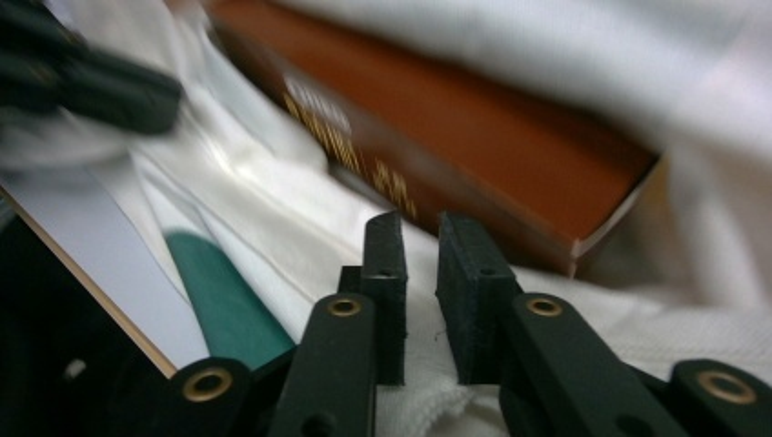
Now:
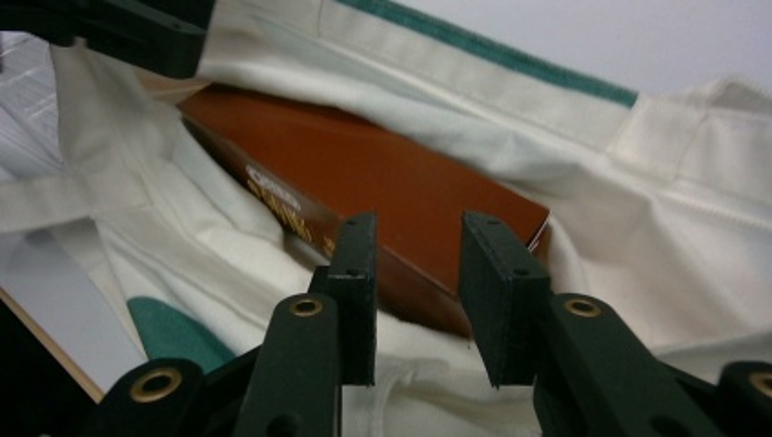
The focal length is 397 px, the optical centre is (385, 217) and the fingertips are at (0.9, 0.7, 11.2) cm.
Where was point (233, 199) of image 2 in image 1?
[270, 123]
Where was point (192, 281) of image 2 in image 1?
[230, 226]
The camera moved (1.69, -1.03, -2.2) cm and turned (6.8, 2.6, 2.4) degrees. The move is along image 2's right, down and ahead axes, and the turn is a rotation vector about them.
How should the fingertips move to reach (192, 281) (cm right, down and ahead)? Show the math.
In image 1: (230, 226)
Lens distortion: small
Corrected for the turn = (230, 226) rotated by (-6.8, -2.6, -2.4) degrees = (209, 281)
Parallax in x = 209 - 192 = 17 px
Pixels from centre = 209 - 385 = -176 px
Depth = (focal length * move right - pixels from centre * move ahead) / parallax = (397 * 1.69 - (-176) * (-2.2)) / 17 = (670.93 - 387.2) / 17 = 283.73 / 17 = 16.7 cm
Right of the camera = (x - centre x) * depth / focal length = (192 - 385) * 16.7 / 397 = -8.1 cm
Down from the camera = (y - centre y) * depth / focal length = (281 - 217) * 16.7 / 397 = 2.7 cm
From the fingertips = (right, down, depth) - fingertips = (-8.1, 2.7, 16.7) - (0.9, 0.7, 11.2) = (-9.0, 2.0, 5.5) cm
Between the fingers? no
